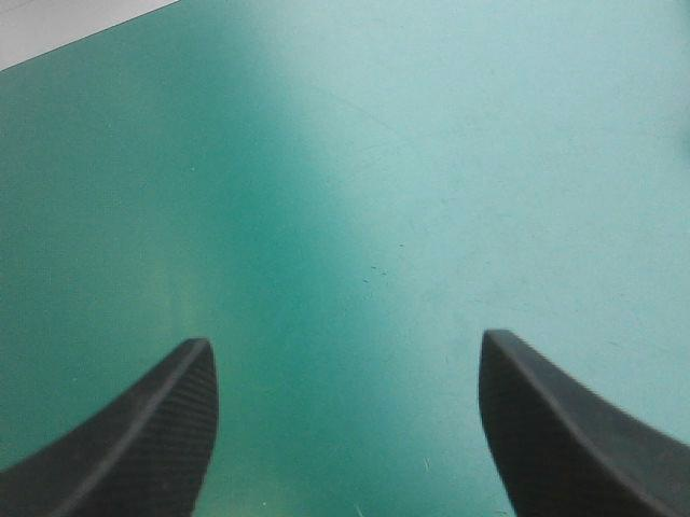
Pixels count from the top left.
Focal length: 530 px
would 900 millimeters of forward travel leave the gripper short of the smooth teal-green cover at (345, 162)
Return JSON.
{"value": false}

